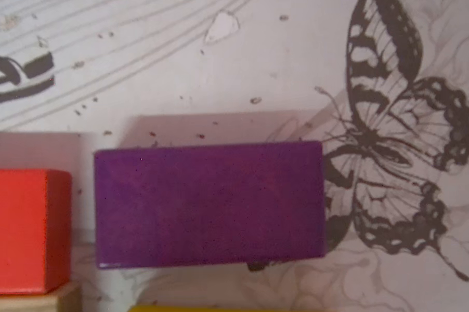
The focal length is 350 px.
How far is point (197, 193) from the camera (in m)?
0.090
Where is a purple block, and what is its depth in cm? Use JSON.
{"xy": [207, 205], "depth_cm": 9.0}
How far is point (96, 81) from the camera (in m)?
0.104
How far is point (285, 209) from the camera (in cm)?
9.1
